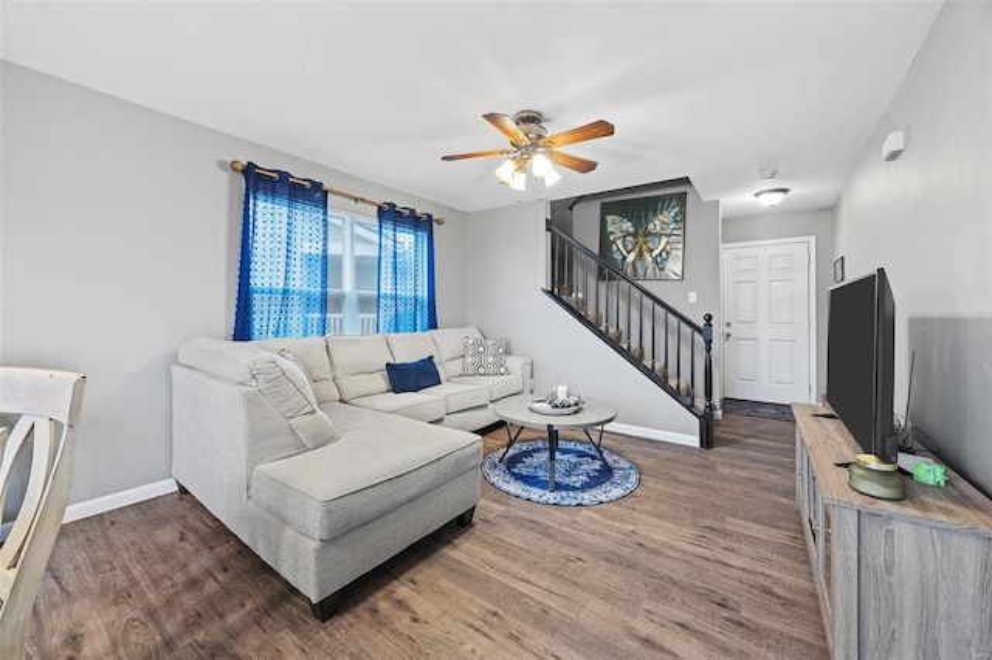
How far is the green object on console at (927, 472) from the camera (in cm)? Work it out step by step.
Opposite edges: (912, 473), (947, 478)
Actual span ~ 10.9 cm
Span in pixels = sqrt((947 - 912)**2 + (478 - 473)**2) = 35 px
Focal length ~ 410 px
Depth = focal length * actual span / span in pixels = 410 * 10.9 / 35 = 127.7 cm
